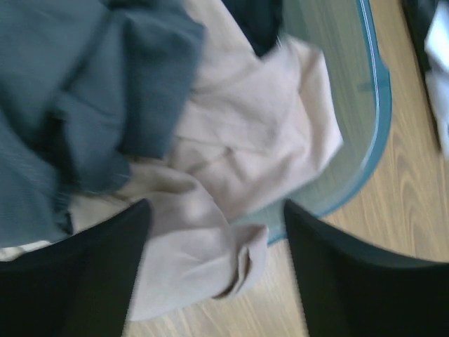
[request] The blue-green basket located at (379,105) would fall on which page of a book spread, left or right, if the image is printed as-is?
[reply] Right
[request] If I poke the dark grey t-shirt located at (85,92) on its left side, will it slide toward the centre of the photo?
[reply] Yes
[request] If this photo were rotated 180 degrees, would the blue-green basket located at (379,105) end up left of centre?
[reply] Yes
